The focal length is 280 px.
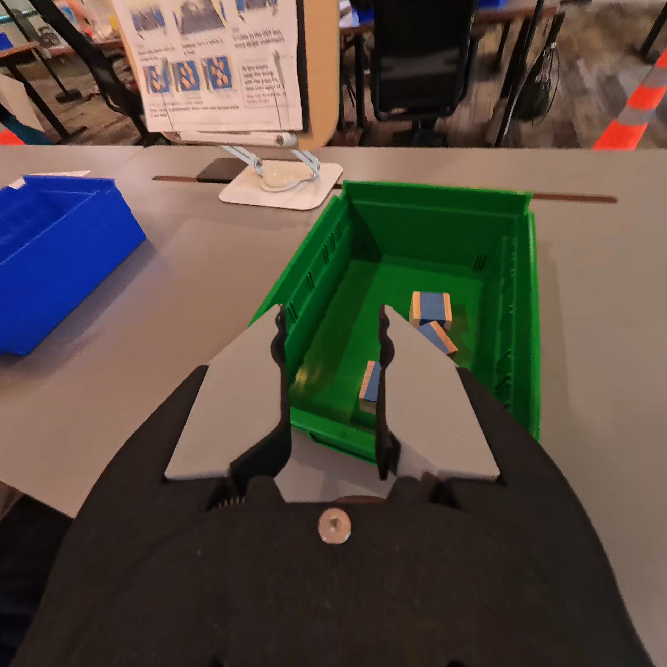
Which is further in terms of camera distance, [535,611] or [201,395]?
[201,395]

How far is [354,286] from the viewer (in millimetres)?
384

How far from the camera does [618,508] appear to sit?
0.217 metres

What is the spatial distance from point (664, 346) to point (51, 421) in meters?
0.668

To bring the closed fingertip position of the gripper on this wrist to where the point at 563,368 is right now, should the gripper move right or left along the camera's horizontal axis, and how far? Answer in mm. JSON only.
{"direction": "right", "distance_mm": 235}

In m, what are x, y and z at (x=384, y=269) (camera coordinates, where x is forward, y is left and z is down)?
(0.396, -0.071, -0.091)

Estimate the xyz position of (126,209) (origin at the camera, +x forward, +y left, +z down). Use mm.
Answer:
(468, 345, -208)

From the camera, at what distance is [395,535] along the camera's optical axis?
4.9cm

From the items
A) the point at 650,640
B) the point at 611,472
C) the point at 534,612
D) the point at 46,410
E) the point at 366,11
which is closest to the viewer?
the point at 534,612

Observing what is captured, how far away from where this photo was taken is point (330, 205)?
0.325 m

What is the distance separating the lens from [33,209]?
1.657ft

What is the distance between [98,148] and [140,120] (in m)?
3.005

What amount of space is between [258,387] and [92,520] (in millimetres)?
43

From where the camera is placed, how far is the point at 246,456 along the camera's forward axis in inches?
2.55

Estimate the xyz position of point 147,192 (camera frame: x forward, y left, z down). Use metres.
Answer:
(0.628, 0.418, -0.317)

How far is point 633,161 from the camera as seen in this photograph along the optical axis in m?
0.475

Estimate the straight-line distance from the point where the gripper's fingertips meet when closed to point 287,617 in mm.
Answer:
126

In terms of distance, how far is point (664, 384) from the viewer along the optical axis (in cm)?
26.5

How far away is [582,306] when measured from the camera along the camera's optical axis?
0.325 m

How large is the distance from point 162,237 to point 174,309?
0.199m

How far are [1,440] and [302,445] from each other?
0.344 meters

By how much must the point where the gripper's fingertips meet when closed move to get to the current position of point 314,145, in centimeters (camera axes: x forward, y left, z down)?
(24.4, 2.6, -25.2)

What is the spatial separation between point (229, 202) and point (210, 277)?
0.214 meters

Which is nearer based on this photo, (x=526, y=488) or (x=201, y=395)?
(x=526, y=488)

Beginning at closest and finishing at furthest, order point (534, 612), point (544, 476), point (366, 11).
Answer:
point (534, 612) → point (544, 476) → point (366, 11)

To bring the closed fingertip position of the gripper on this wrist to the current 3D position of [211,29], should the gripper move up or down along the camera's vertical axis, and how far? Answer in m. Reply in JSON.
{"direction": "up", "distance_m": 0.374}

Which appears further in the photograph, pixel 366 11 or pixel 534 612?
pixel 366 11
